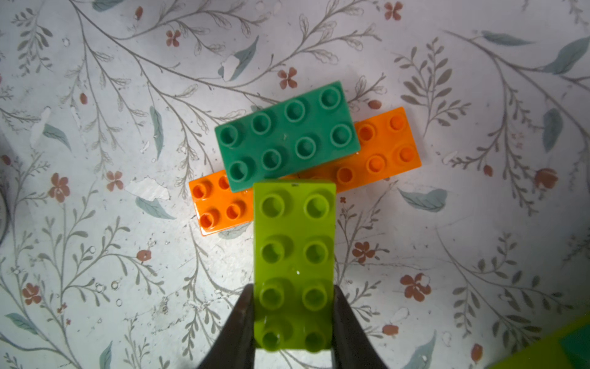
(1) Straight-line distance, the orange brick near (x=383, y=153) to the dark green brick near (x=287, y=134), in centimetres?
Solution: 5.3 cm
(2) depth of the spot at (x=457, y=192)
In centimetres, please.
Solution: 12.5 cm
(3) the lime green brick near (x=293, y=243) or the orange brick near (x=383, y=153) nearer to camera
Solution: The lime green brick
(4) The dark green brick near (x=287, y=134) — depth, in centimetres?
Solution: 10.3 cm
